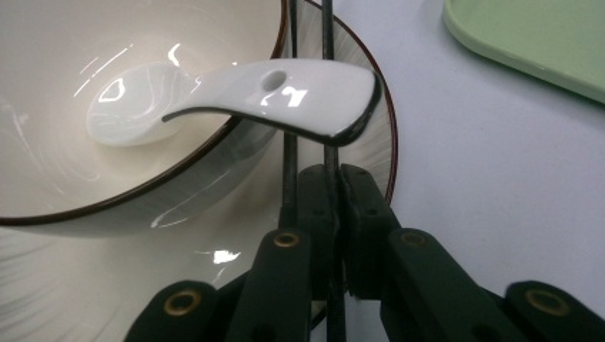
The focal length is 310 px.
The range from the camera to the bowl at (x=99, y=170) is 5.0 inches.
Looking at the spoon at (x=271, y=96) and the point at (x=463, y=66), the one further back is the point at (x=463, y=66).
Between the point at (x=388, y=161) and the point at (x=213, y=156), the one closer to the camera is the point at (x=213, y=156).
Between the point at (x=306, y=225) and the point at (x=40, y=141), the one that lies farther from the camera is the point at (x=40, y=141).
